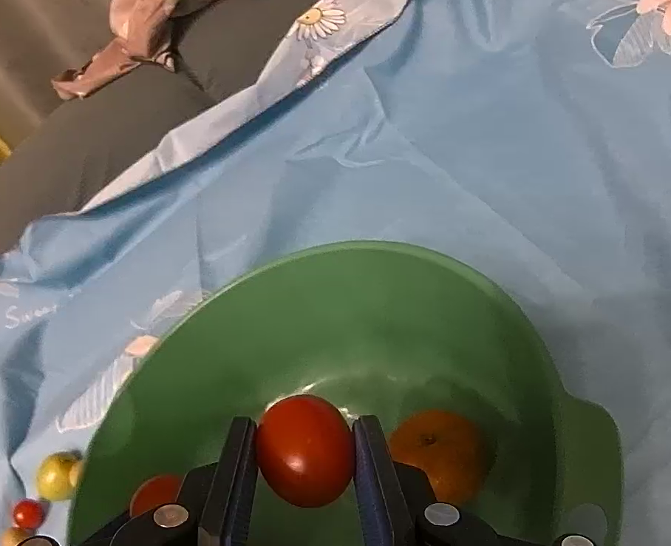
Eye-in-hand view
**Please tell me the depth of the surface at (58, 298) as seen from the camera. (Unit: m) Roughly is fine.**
I'd say 0.54 m.

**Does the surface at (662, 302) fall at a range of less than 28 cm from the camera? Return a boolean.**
true

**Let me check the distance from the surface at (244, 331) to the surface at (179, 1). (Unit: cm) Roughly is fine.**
~49 cm

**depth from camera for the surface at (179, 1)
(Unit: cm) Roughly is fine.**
Approximately 49 cm.

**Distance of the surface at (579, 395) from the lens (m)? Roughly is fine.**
Around 0.18 m.

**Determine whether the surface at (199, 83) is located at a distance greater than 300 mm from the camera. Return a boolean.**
true

